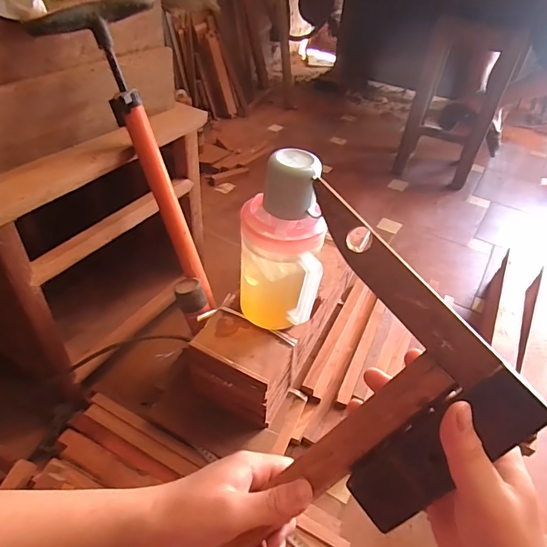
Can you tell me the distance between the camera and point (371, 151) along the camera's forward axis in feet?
6.296

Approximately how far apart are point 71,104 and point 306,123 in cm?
160.6

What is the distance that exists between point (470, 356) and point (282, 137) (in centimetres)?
187.8

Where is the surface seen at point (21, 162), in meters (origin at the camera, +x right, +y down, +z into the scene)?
(-0.379, -0.166, 0.629)

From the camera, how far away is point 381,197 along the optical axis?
5.169 ft

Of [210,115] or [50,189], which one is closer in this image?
[50,189]

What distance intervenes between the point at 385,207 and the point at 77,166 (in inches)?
45.07

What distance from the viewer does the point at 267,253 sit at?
0.650 meters

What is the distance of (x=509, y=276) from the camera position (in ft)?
3.575

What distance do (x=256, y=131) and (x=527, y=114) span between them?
150.9 cm

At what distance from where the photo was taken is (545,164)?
205.3cm

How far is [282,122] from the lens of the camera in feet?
6.924

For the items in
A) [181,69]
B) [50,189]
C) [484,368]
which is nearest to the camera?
[484,368]

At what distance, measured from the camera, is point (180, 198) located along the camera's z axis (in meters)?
0.898

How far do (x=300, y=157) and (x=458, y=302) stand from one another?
2.649 feet

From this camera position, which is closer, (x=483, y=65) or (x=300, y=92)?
(x=483, y=65)

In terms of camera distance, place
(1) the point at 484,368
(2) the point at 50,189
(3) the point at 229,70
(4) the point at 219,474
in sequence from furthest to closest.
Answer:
1. (3) the point at 229,70
2. (2) the point at 50,189
3. (4) the point at 219,474
4. (1) the point at 484,368

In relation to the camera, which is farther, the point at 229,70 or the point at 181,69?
the point at 229,70

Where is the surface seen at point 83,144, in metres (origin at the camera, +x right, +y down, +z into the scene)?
(-0.305, -0.206, 0.672)

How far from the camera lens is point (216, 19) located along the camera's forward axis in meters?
1.999

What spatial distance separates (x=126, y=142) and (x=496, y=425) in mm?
680

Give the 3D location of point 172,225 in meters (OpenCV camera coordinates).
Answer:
(-0.184, -0.087, 0.765)

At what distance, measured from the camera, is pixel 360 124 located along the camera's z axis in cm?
218.3
